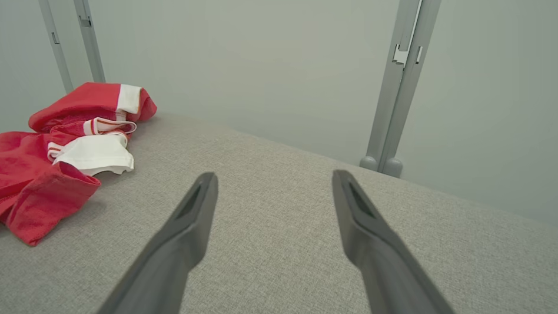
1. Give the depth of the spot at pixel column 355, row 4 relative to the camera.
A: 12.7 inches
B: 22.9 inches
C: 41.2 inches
B: 22.9 inches
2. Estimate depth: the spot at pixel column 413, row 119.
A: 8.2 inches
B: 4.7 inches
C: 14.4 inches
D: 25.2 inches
D: 25.2 inches
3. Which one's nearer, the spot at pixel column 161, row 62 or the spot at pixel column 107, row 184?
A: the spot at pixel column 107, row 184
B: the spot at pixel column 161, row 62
A: the spot at pixel column 107, row 184
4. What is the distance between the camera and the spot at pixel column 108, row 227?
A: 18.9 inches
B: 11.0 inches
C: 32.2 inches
B: 11.0 inches
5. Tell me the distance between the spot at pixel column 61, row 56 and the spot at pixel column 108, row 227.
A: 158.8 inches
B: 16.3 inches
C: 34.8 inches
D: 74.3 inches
C: 34.8 inches
